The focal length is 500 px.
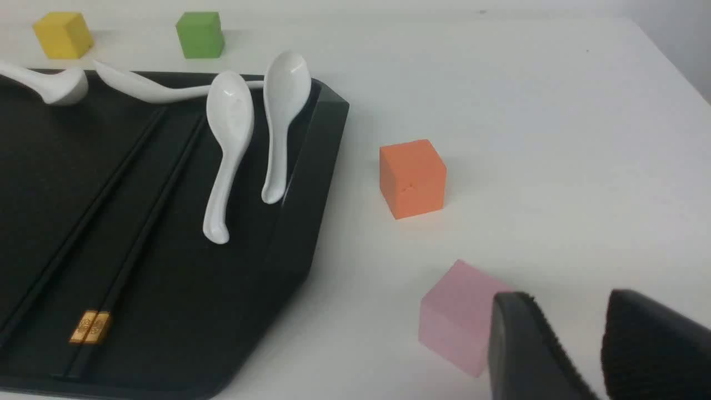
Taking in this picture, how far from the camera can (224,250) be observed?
1.019 feet

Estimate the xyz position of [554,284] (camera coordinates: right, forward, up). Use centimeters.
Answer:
(10.6, 28.6, -4.2)

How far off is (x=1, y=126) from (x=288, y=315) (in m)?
0.333

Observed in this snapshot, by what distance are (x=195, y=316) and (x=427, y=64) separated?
1.076 ft

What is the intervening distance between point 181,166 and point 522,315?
32.4 cm

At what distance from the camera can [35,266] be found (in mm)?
307

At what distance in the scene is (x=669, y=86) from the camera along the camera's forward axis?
17.32 inches

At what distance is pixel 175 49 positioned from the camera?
53.4cm

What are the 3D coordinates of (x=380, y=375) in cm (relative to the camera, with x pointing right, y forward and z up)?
(0.7, 24.8, -8.2)

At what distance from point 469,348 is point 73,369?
0.196m

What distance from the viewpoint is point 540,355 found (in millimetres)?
88

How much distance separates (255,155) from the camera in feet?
1.244

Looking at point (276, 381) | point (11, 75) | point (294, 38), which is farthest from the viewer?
point (294, 38)

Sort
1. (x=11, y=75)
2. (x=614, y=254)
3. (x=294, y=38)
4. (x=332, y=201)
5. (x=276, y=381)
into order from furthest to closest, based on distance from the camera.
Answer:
1. (x=294, y=38)
2. (x=11, y=75)
3. (x=332, y=201)
4. (x=614, y=254)
5. (x=276, y=381)

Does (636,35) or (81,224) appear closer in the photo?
(81,224)

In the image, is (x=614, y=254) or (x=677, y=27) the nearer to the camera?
(x=614, y=254)

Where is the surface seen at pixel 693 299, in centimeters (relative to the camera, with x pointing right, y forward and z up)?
(17.7, 27.4, -4.9)

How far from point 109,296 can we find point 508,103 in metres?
0.334

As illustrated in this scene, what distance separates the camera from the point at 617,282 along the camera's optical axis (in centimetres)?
28.5

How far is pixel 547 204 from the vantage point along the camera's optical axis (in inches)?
13.18

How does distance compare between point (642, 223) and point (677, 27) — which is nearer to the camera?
point (642, 223)

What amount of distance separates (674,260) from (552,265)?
0.070 metres

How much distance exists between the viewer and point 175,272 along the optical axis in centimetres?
29.9
